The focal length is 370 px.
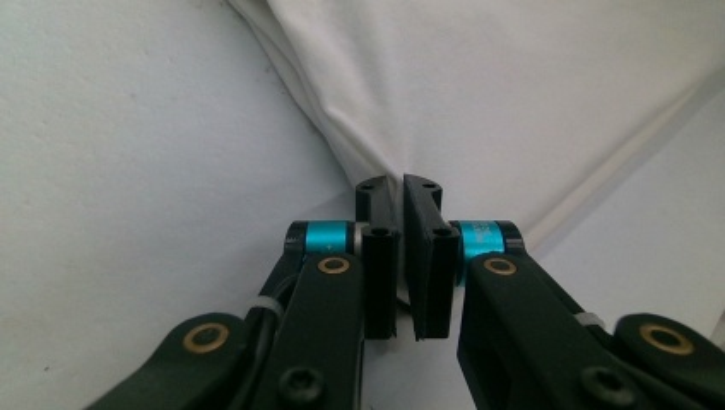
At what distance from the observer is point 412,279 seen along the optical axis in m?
0.091

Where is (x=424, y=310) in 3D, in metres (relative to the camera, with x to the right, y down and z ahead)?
(0.014, 0.023, 0.083)

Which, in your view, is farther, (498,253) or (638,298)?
(638,298)

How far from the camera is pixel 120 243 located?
3.67 inches

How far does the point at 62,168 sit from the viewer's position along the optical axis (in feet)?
0.315

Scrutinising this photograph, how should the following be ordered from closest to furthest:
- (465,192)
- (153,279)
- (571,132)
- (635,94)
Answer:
1. (153,279)
2. (465,192)
3. (571,132)
4. (635,94)

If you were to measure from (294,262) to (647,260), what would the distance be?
0.460 ft

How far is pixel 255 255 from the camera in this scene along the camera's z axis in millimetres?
102

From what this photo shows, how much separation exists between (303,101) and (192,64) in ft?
0.127

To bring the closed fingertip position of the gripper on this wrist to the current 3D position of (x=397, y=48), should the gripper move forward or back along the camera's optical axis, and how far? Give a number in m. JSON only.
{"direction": "forward", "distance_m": 0.026}

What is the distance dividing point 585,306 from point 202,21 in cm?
16.5

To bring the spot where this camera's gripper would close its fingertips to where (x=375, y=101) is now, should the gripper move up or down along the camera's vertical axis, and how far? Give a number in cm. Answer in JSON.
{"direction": "up", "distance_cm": 4.1}

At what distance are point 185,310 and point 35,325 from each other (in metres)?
0.030

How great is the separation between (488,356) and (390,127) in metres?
0.073

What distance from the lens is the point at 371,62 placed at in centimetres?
12.8

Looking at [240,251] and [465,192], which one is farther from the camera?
[465,192]

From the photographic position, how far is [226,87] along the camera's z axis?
120mm

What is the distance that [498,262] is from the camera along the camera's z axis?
7.5cm

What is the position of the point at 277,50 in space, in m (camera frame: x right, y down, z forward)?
(-0.030, -0.054, 0.129)

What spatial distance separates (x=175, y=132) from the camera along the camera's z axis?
0.358 ft

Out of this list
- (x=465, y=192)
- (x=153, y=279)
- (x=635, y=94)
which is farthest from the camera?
(x=635, y=94)

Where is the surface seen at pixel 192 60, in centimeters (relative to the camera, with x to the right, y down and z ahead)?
(-5.6, -4.7, 12.1)

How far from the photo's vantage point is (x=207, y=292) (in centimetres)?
9.4

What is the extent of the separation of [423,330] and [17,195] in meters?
0.104

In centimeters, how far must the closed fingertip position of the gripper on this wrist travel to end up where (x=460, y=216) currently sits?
2.5

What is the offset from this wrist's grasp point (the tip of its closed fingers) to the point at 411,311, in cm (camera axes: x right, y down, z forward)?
(0.3, 1.9, -2.1)

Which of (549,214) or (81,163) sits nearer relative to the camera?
(81,163)
